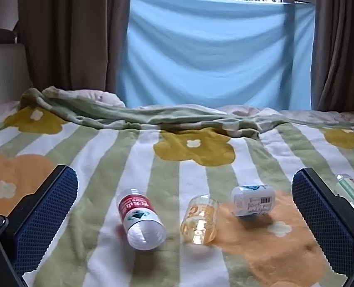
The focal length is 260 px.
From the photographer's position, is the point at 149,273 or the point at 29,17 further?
the point at 29,17

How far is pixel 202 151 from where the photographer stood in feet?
2.495

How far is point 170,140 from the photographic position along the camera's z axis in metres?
0.807

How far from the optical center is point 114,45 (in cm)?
113.2

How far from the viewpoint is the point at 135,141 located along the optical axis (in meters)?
0.781

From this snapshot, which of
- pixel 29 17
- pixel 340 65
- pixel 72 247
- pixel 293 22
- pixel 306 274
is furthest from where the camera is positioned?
pixel 293 22

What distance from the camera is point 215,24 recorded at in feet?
4.031

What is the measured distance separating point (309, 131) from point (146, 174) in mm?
576

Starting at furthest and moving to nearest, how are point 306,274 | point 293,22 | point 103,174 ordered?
1. point 293,22
2. point 103,174
3. point 306,274

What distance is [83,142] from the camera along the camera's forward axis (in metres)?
0.718

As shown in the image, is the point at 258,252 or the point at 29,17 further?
the point at 29,17

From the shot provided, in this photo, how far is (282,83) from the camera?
4.397 ft

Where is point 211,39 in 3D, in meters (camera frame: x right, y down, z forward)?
(0.180, -0.545, 1.252)

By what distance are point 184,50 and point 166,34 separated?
123 millimetres

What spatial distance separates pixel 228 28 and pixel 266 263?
118.9cm

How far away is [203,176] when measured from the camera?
2.101 ft

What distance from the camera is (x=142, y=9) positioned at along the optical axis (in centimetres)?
118.3

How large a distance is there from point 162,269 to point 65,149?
16.96 inches

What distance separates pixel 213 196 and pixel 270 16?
43.98 inches

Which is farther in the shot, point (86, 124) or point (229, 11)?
point (229, 11)

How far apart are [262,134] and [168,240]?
58.2cm

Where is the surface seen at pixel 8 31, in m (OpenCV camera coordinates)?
(-0.840, -0.504, 0.972)

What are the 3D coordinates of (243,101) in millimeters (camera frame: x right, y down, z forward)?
(367, -224, 1366)
